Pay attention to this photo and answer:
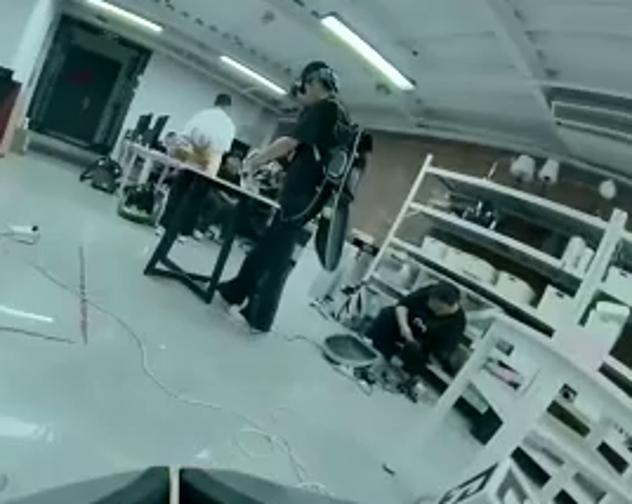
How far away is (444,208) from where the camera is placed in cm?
410.2

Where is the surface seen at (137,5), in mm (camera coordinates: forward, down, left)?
(4316, -3738, 2253)

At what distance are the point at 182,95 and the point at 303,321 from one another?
4238 mm

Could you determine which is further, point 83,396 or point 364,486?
point 364,486

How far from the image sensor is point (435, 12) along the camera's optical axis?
10.397 ft

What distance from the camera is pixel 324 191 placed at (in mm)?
2247

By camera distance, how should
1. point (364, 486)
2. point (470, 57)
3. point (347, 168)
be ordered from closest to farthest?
point (364, 486) < point (347, 168) < point (470, 57)

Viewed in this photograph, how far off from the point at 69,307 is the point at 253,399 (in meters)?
0.914

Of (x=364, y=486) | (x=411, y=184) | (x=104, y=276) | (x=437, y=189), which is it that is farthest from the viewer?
(x=411, y=184)

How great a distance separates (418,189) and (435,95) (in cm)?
128.9

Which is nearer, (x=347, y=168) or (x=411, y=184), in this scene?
(x=347, y=168)

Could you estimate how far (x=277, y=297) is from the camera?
2.306m

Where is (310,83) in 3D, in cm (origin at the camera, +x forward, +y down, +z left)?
(221.1, -103.9, -1.0)

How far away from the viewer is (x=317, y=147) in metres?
2.205

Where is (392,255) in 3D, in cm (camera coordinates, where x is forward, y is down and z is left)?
(415.9, 3.3, -84.4)

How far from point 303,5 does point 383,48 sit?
1017 millimetres

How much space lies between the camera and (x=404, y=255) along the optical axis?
406.8 cm

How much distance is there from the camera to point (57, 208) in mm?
2561

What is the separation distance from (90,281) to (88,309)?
0.344 metres

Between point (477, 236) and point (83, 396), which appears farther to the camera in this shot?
point (477, 236)

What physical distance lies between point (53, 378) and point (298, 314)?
98.62 inches

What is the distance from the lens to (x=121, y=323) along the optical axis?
139.4cm

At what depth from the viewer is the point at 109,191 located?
4.455m
